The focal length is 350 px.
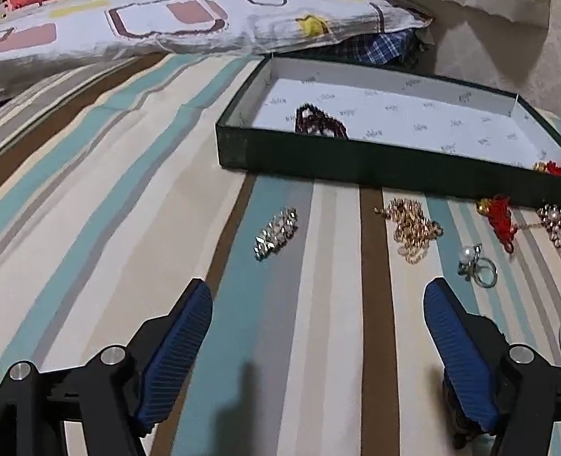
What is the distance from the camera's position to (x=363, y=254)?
20.0cm

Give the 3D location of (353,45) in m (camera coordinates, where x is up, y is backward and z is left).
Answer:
(0.483, -0.828, -0.186)

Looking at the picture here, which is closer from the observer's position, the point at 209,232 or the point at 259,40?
the point at 209,232

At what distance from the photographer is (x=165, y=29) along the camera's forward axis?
1.925ft

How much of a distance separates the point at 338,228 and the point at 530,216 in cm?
16.4

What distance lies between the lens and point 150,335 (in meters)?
0.085

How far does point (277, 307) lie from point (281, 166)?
114mm

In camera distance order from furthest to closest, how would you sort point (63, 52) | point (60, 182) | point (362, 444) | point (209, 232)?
point (63, 52) > point (60, 182) > point (209, 232) > point (362, 444)

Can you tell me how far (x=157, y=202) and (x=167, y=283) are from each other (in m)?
0.070

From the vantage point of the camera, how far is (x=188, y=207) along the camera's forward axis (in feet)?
0.734

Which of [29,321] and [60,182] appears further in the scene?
[60,182]

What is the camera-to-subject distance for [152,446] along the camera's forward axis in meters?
0.116

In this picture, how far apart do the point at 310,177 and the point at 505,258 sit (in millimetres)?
150

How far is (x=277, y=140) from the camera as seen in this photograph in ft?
0.769

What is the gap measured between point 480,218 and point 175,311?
222 mm

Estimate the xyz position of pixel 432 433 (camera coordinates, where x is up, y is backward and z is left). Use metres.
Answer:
(-0.090, -0.121, -0.061)

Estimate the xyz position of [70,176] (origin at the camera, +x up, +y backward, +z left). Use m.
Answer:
(0.036, -0.241, 0.168)

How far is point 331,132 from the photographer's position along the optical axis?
0.305m

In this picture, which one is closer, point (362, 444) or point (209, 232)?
point (362, 444)

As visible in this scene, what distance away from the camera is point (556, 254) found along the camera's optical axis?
19.9 cm

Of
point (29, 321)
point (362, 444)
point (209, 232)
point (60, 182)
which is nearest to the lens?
point (362, 444)

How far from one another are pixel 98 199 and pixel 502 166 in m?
0.292

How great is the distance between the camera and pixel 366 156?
23.2cm
